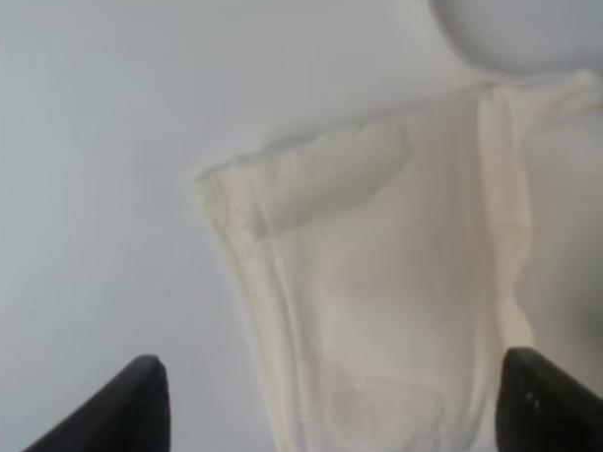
Is the camera closer to the point at (502, 434) than to the towel located at (372, 314)? (yes/no)
=> yes
Can you tell how far the point at (436, 55) is from the camera (centimeters)?
=> 19.1
how far is the towel located at (372, 314) from the point at (479, 232) in real life
Give it in centimeters.
=> 4.7
Please determine how far apart the point at (502, 434) and the point at (396, 290) are. Give it in centimeters.
=> 10.8
